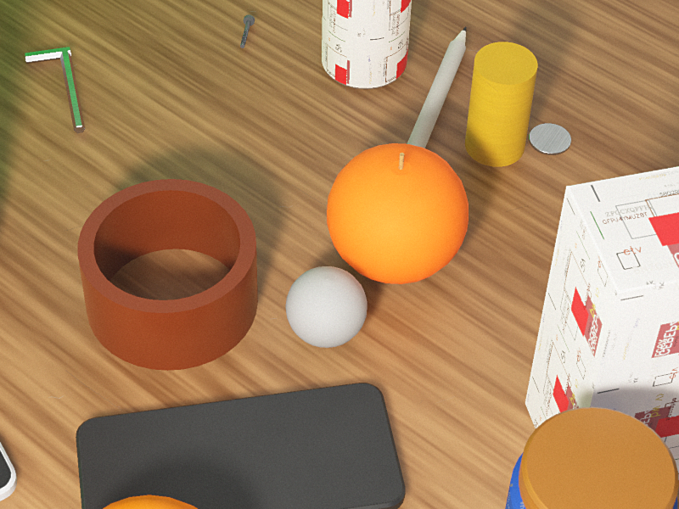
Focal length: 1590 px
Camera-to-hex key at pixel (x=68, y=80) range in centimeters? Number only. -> 96.7
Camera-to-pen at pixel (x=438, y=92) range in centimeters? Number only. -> 96.1
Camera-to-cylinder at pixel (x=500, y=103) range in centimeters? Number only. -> 89.8
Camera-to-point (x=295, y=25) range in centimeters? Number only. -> 101.4
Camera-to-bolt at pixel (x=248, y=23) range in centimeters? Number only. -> 100.6
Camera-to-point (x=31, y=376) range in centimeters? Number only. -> 82.9
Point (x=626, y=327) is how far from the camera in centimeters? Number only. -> 68.2
